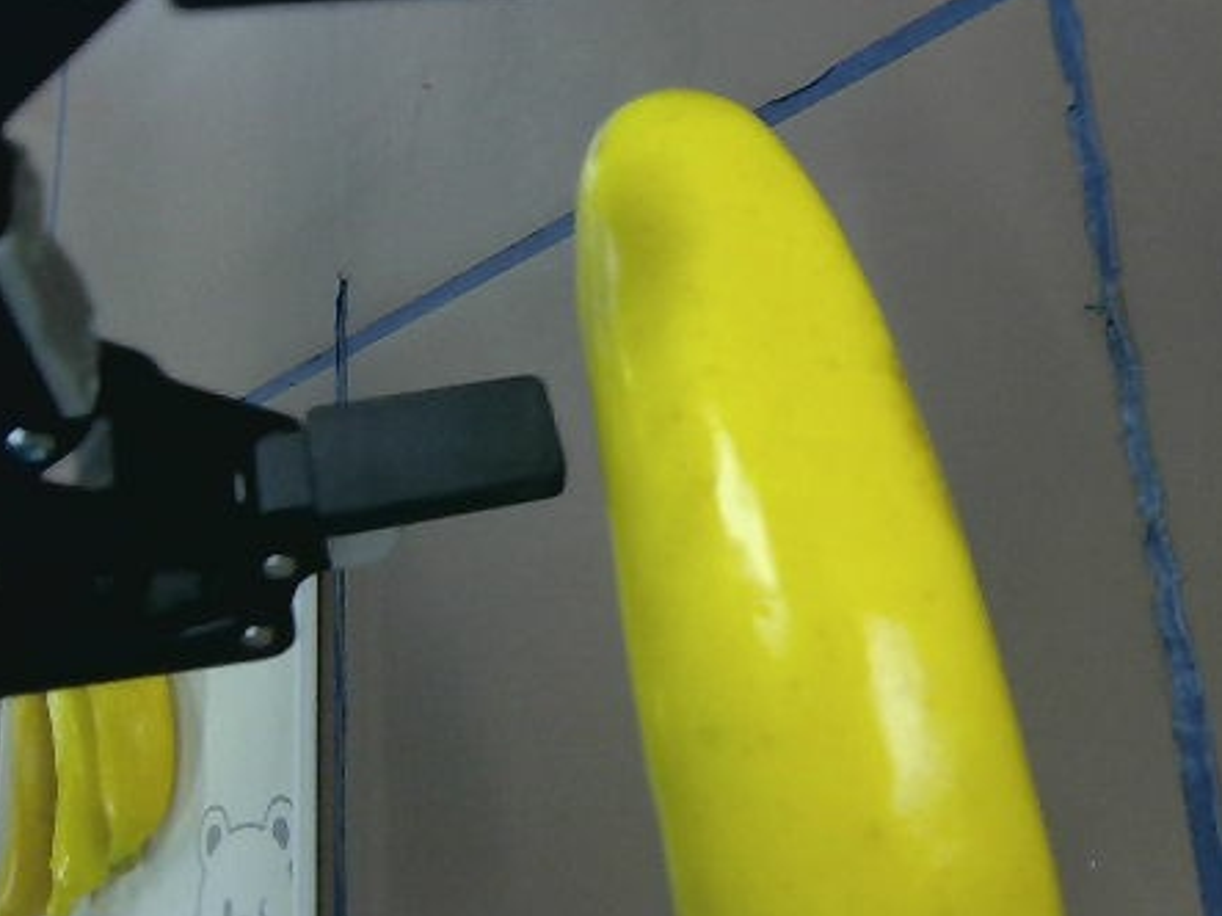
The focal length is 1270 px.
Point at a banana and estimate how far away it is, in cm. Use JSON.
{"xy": [864, 878], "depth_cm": 11.5}
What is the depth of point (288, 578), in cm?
24.1
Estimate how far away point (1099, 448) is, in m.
0.35
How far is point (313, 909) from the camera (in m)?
0.56
